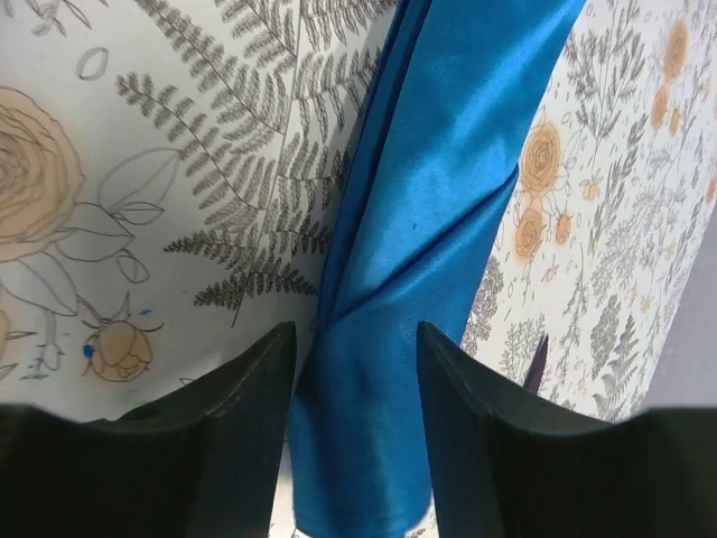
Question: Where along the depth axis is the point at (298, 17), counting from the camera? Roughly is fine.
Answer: 14 cm

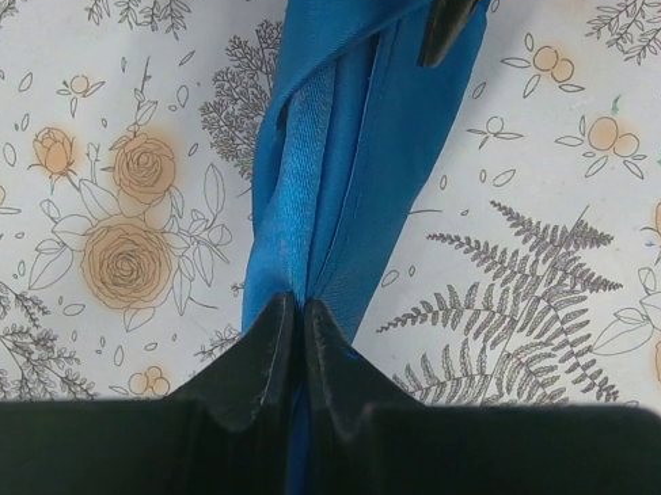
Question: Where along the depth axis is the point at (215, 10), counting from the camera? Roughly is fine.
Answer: 21 cm

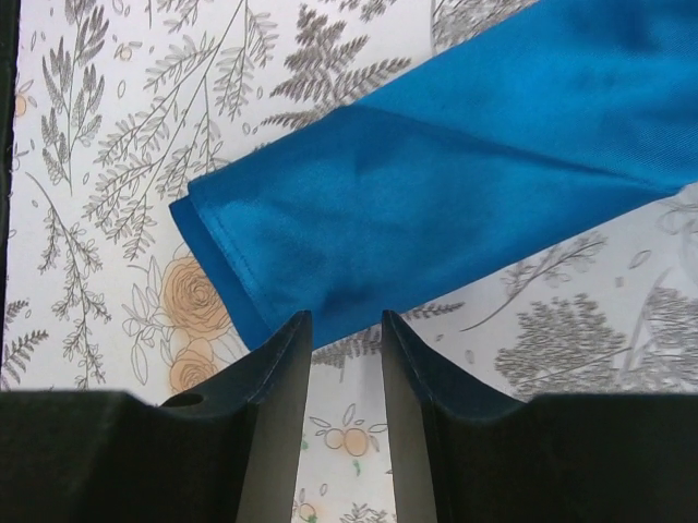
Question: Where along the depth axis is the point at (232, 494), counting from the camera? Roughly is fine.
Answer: 6 cm

